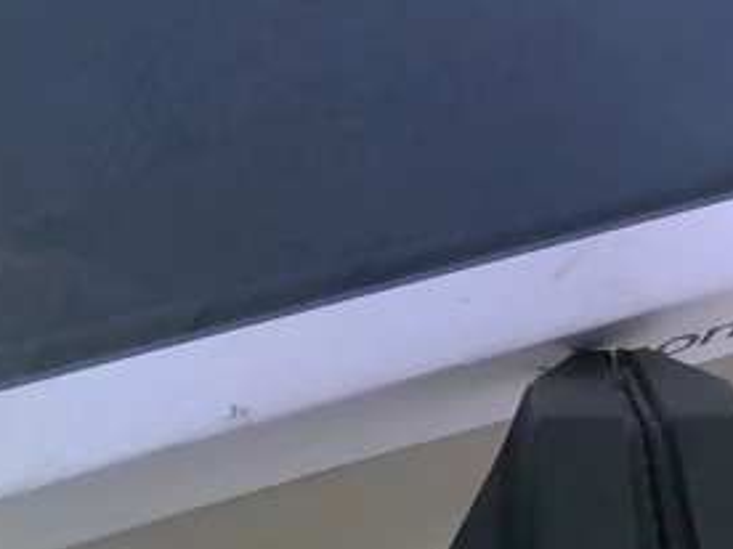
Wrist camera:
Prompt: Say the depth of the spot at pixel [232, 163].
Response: 9.5 cm

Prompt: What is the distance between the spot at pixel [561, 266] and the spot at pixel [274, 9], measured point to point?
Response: 3.6 cm

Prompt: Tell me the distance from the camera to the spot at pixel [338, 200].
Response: 9.3 cm

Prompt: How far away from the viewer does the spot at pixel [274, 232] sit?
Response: 9.2 cm

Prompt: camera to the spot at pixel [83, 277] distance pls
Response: 9.2 cm

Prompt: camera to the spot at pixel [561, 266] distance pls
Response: 9.1 cm

